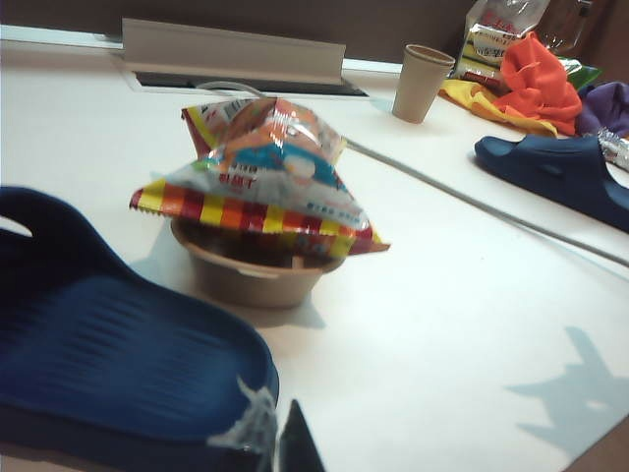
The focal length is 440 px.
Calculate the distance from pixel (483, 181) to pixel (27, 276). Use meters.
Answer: 0.511
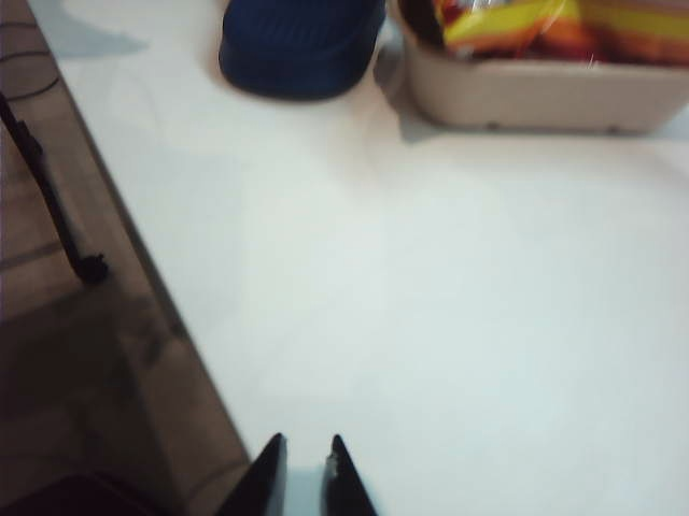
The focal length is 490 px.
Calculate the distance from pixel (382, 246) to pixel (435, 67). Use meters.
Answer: 0.095
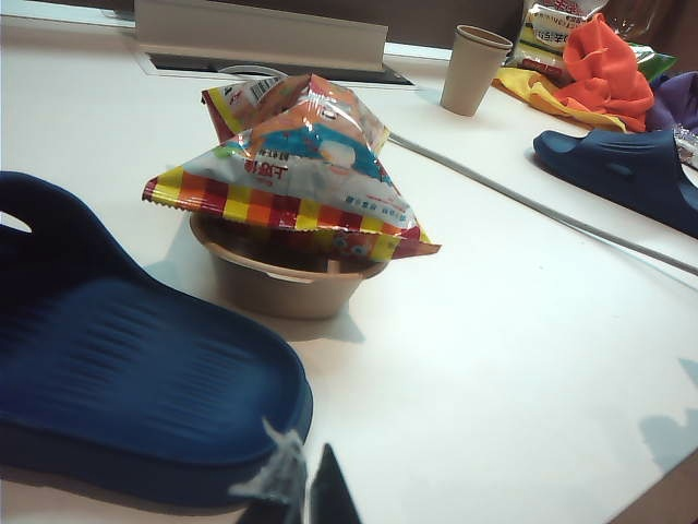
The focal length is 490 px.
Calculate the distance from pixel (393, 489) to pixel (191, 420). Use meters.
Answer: 0.096
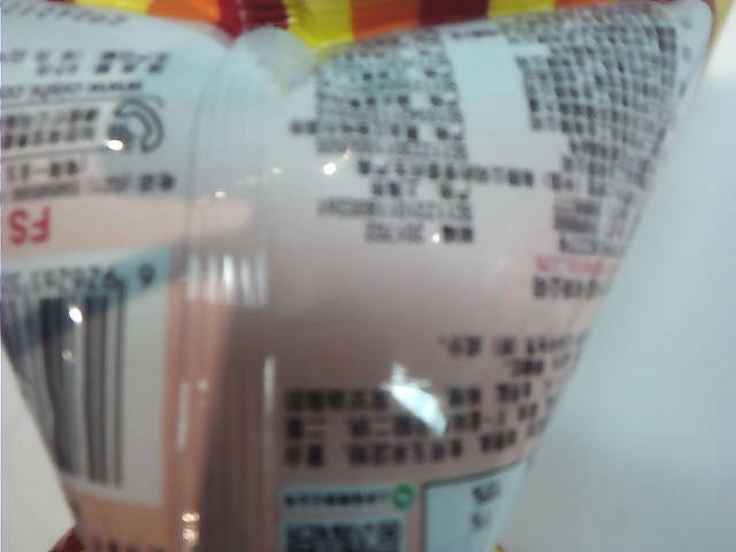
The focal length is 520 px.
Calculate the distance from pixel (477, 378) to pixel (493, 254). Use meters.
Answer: 0.015
